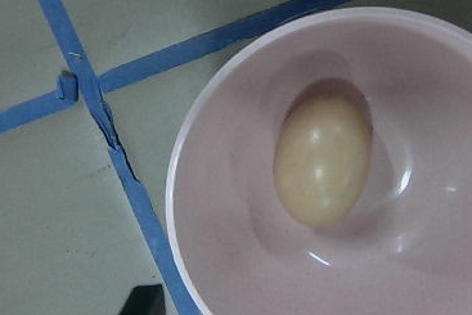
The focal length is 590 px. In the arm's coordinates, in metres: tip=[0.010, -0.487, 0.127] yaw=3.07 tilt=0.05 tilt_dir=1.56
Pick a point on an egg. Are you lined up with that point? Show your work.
Egg: pixel (323, 145)
Spot straight below the gripper: (325, 183)
Gap right in the image: about 0.000 m
Gap up in the image: about 0.016 m
Image right, in the arm's axes = (cos(yaw), sin(yaw)) = (cos(3.07), sin(3.07)) = (-0.997, 0.072)
Image up, in the arm's axes = (-sin(yaw), cos(yaw)) = (-0.072, -0.997)
Move = gap right * image right + gap up * image up = 0.000 * (-0.997, 0.072) + 0.016 * (-0.072, -0.997) = (-0.001, -0.016) m
Goal = tip + move = (0.010, -0.487) + (-0.001, -0.016) = (0.009, -0.503) m
Distance to move = sqrt((-0.001)^2 + (-0.016)^2) = 0.016 m
Lined up (within 0.02 m)? 0.016 < 0.02, so yes
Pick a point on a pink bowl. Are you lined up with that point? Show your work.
Pink bowl: pixel (383, 300)
Spot straight below the gripper: (325, 183)
Gap right in the image: about 0.026 m
Gap up in the image: about -0.053 m
Image right, in the arm's axes = (cos(yaw), sin(yaw)) = (cos(3.07), sin(3.07)) = (-0.997, 0.072)
Image up, in the arm's axes = (-sin(yaw), cos(yaw)) = (-0.072, -0.997)
Move = gap right * image right + gap up * image up = 0.026 * (-0.997, 0.072) + (-0.053) * (-0.072, -0.997) = (-0.022, 0.055) m
Goal = tip + move = (0.010, -0.487) + (-0.022, 0.055) = (-0.012, -0.432) m
Distance to move = sqrt((-0.022)^2 + 0.055^2) = 0.059 m
Lined up (within 0.02 m)? 0.059 >= 0.02, so no
